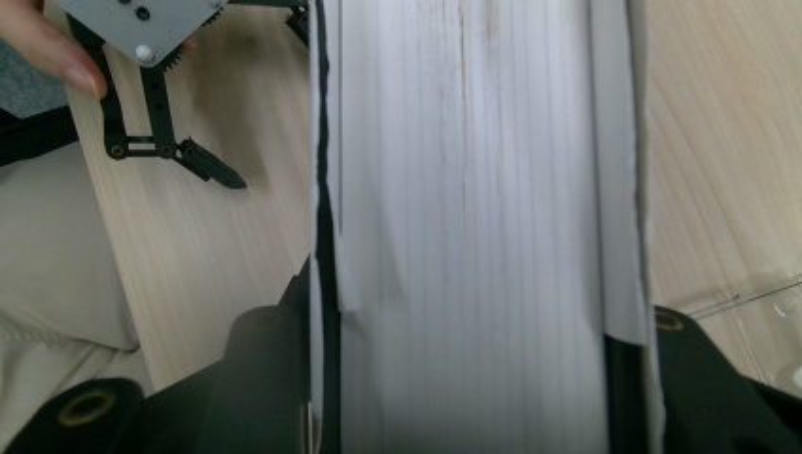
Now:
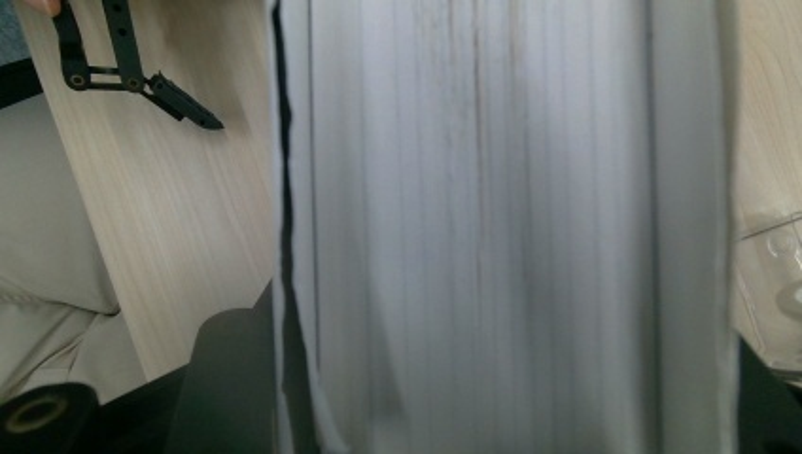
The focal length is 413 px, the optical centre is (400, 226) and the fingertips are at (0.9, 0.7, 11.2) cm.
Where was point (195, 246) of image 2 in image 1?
[215, 293]
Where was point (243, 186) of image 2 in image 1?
[262, 238]
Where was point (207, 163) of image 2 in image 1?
[230, 219]
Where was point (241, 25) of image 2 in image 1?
[264, 90]
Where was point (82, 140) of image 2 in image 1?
[115, 196]
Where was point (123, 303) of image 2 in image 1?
[141, 332]
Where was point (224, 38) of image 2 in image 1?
[248, 102]
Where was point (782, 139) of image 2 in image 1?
[783, 200]
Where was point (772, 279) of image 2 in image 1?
[783, 345]
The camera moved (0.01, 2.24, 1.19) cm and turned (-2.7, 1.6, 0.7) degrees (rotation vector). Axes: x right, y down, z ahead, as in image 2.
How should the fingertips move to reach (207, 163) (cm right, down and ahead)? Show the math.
Match in image 1: (230, 219)
Lens distortion: small
Without the rotation = (230, 219) rotated by (2.7, -1.6, -0.7) degrees = (216, 201)
Disparity in y = 201 - 163 = 38 px
Pixels from centre = 201 - 226 = -25 px
Depth = (focal length * move down - pixels from centre * move ahead) / disparity = (413 * 2.24 - (-25) * 1.19) / 38 = (925.12 - (-29.75)) / 38 = 954.87 / 38 = 25.1 cm
Right of the camera = (x - centre x) * depth / focal length = (207 - 400) * 25.1 / 413 = -11.7 cm
Down from the camera = (y - centre y) * depth / focal length = (163 - 226) * 25.1 / 413 = -3.8 cm
Offset = (right, down, depth) - fingertips = (-11.7, -3.8, 25.1) - (0.9, 0.7, 11.2) = (-12.6, -4.5, 13.9) cm
Is that point where the fingertips would close? no
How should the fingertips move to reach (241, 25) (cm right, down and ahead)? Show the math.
Match in image 1: (264, 90)
Lens distortion: small
Without the rotation = (264, 90) rotated by (2.7, -1.6, -0.7) degrees = (247, 68)
Disparity in y = 68 - 25 = 43 px
Pixels from centre = 68 - 226 = -158 px
Depth = (focal length * move down - pixels from centre * move ahead) / disparity = (413 * 2.24 - (-158) * 1.19) / 43 = (925.12 - (-188.02)) / 43 = 1113.14 / 43 = 25.9 cm
Right of the camera ~ -10.1 cm
Down from the camera ~ -12.7 cm
Offset = (right, down, depth) - fingertips = (-10.1, -12.7, 25.9) - (0.9, 0.7, 11.2) = (-11.0, -13.4, 14.7) cm
Is that point where the fingertips would close? no
